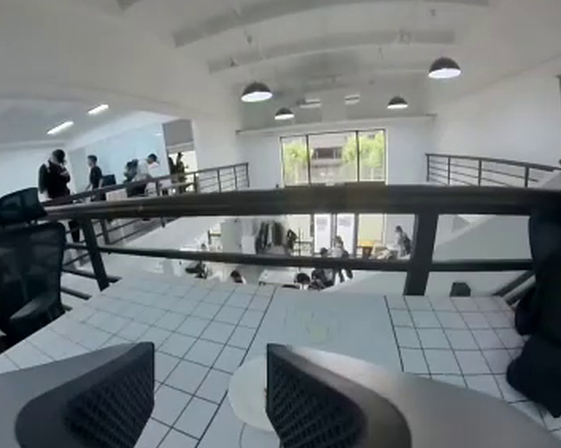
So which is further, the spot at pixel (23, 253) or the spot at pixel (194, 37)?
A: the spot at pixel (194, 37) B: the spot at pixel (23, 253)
A
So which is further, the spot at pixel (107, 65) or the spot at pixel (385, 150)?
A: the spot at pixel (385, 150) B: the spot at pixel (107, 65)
A
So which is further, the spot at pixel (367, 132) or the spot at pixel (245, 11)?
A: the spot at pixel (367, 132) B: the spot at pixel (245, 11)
A
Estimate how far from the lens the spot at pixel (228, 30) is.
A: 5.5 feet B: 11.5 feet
B
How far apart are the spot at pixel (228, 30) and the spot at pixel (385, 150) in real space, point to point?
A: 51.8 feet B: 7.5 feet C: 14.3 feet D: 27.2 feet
C
